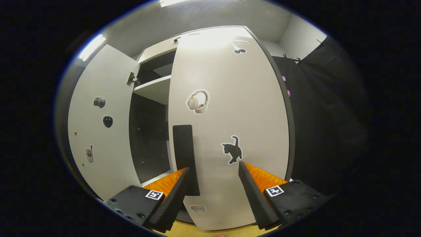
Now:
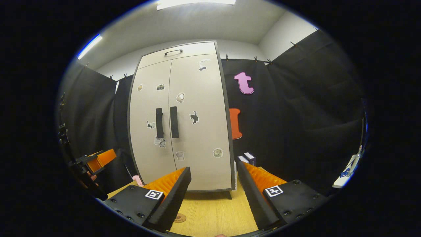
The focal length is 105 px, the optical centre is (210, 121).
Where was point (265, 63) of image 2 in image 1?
[296, 62]
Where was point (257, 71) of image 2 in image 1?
[290, 71]
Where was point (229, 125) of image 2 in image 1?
[292, 159]
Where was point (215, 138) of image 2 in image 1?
hidden
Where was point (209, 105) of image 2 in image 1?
[262, 121]
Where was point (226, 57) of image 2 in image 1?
hidden
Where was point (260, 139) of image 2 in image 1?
[296, 155]
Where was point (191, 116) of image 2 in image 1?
[226, 144]
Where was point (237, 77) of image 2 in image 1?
hidden
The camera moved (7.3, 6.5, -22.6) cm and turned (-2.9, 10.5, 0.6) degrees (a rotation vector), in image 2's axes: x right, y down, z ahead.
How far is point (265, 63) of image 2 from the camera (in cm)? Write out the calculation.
Match in image 1: (296, 62)
Lens distortion: too large to triangulate
Depth ≈ 100.9 cm
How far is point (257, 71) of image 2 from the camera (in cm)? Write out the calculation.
Match in image 1: (290, 71)
Lens distortion: too large to triangulate
Depth ≈ 96.0 cm
